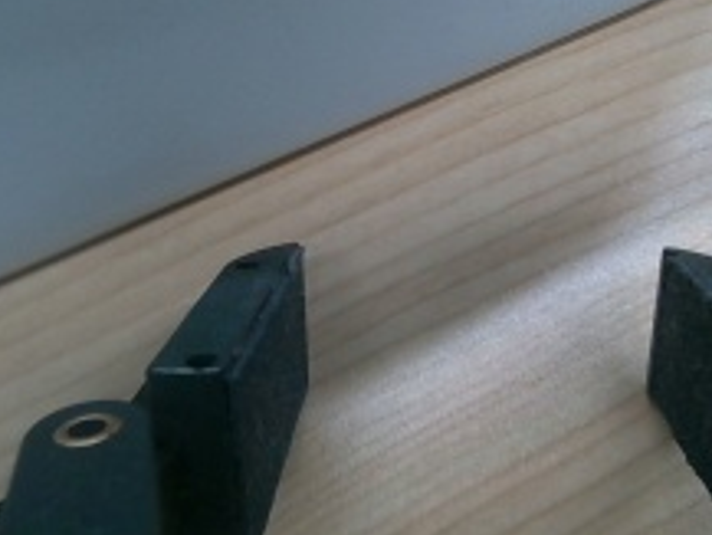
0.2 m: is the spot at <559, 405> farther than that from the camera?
no
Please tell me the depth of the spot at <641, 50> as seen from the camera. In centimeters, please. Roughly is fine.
14
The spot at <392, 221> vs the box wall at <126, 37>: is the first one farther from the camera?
yes
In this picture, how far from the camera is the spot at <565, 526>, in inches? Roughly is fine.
4
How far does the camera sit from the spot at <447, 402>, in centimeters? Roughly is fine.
11
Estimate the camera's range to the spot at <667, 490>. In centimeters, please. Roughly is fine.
10
